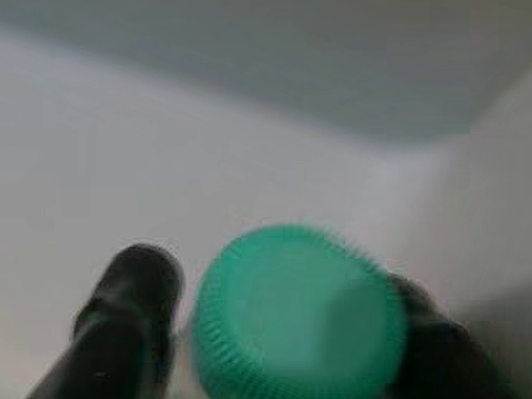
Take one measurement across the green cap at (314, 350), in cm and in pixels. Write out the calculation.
Real span ≈ 3.1 cm
Opposite edges: (208, 270), (375, 396)
Apparent span = √((375 - 208)² + (396 - 270)²) = 209 px
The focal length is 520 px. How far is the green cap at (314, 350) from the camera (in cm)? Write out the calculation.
Distance from the camera = focal length · real span / apparent span = 520 · 3.1 / 209 = 7.7 cm
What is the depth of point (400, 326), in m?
0.08
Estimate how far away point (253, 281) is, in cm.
7.7
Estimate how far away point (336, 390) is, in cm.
7.4
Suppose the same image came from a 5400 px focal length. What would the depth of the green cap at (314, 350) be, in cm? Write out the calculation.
Distance from the camera = focal length · real span / apparent span = 5400 · 3.1 / 209 = 80.1 cm
